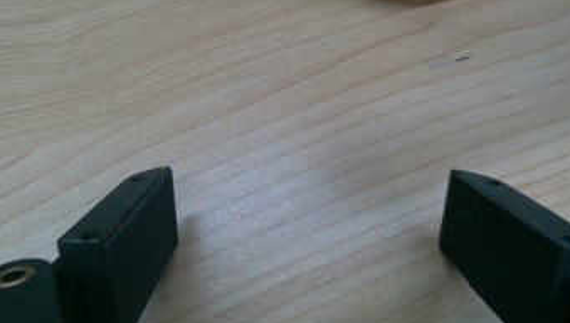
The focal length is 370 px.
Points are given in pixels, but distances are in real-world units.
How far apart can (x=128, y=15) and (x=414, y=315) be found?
0.149 meters

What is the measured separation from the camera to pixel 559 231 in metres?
0.064

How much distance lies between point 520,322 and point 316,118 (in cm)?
8.0

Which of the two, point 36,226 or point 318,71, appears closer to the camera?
point 36,226

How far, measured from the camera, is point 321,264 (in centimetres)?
10.2

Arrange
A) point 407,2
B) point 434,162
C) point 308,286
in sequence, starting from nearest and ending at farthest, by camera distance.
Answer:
point 308,286, point 434,162, point 407,2

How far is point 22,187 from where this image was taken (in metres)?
0.109

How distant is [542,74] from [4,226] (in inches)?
7.40

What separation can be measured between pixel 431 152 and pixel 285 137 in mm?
48

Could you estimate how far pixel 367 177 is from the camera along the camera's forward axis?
0.115 meters

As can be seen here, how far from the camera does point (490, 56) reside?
142 millimetres

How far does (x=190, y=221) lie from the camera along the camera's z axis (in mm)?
107

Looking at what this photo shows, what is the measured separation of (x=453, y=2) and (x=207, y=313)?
0.154 meters

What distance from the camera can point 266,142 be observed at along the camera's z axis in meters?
0.120

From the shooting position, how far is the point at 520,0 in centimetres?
15.9

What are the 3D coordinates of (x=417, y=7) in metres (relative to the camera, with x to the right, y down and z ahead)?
(0.055, -0.064, 0.155)

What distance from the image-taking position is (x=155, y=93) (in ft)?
0.423

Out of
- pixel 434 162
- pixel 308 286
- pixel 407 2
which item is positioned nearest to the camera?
pixel 308 286

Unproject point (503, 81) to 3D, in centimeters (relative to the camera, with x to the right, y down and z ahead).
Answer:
(8.0, -2.9, 13.6)

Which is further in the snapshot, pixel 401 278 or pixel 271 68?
pixel 271 68

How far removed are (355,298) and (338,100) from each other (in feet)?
0.219

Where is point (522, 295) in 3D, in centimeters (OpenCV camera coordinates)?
(4.4, 2.5, 6.8)

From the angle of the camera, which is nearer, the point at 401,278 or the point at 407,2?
the point at 401,278
